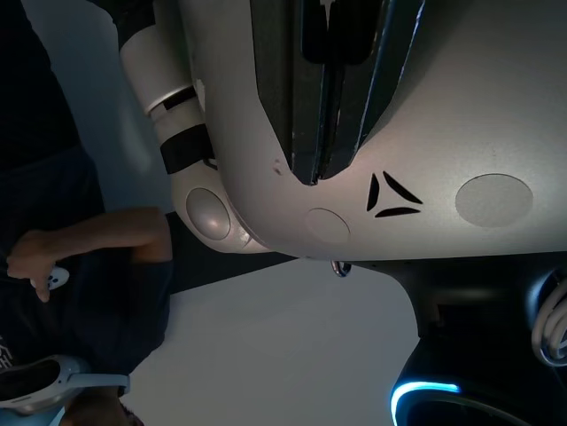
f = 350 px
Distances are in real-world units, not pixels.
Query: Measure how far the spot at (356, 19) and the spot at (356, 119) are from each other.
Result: 0.020m
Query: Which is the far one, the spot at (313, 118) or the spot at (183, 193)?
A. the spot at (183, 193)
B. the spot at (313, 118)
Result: A
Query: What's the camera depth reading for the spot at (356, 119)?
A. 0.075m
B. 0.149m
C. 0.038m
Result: A
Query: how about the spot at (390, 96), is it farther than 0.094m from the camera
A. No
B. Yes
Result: A
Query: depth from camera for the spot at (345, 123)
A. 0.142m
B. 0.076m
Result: B
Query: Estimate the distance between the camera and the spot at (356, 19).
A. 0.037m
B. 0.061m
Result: B
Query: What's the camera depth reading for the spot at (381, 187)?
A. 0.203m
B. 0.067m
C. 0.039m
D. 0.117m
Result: D
